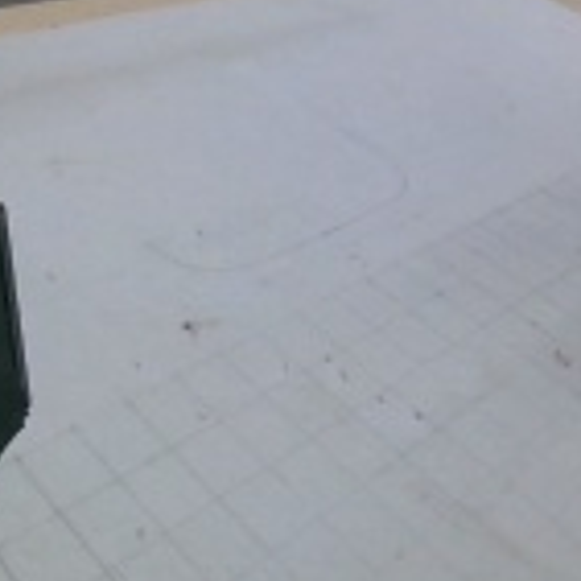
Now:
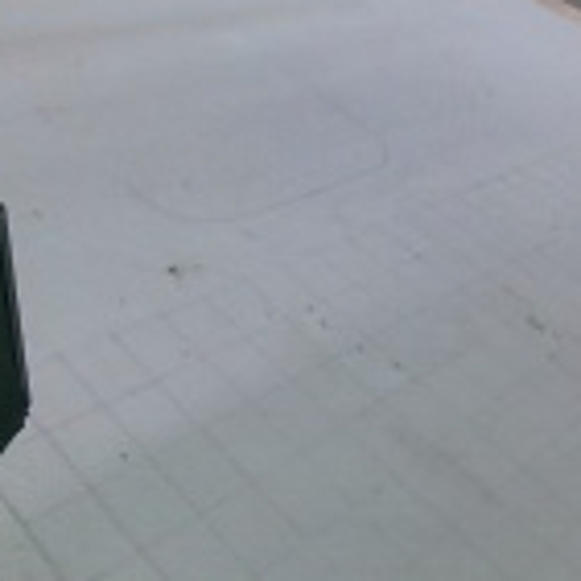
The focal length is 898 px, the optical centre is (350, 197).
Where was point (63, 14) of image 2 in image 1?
[75, 56]
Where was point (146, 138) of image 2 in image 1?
[159, 183]
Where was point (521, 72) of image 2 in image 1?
[543, 80]
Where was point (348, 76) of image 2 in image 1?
[364, 100]
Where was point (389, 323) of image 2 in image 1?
[410, 369]
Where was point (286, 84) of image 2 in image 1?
[301, 114]
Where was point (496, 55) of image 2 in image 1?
[517, 64]
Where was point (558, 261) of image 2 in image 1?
out of view
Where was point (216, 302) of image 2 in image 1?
[232, 359]
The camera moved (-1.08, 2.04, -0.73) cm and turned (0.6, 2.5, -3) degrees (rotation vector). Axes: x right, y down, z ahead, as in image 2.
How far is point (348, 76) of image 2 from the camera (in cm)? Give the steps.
Same point in image 1: (364, 100)
Lens distortion: small
Without the rotation = (364, 100) rotated by (-0.6, -2.5, 3) degrees = (330, 109)
Disparity in y = 109 - 76 = 33 px
Pixels from centre = 109 - 197 = -88 px
Depth = (focal length * move down - pixels from centre * move ahead) / disparity = (898 * 2.04 - (-88) * (-0.73)) / 33 = (1831.92 - 64.24) / 33 = 1767.68 / 33 = 53.6 cm
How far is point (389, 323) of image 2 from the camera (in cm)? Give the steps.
Same point in image 1: (410, 369)
Lens distortion: small
Without the rotation = (410, 369) rotated by (-0.6, -2.5, 3) degrees = (362, 380)
Disparity in y = 380 - 323 = 57 px
Pixels from centre = 380 - 197 = 183 px
Depth = (focal length * move down - pixels from centre * move ahead) / disparity = (898 * 2.04 - 183 * (-0.73)) / 57 = (1831.92 - (-133.59)) / 57 = 1965.51 / 57 = 34.5 cm
